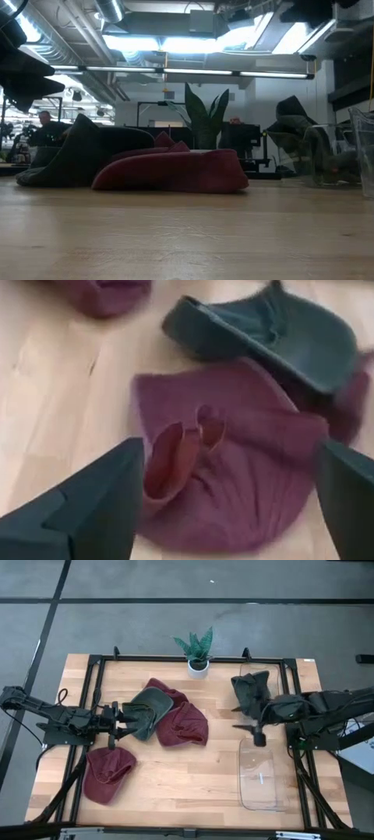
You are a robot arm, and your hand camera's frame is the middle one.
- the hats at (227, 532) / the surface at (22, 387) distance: 27.8 cm
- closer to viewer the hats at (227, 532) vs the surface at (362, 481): The surface at (362, 481)
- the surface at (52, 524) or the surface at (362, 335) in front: The surface at (52, 524)
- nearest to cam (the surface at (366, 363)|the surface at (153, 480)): The surface at (153, 480)
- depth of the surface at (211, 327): 43.7 cm
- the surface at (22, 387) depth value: 44.0 cm
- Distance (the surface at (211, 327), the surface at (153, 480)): 18.7 cm
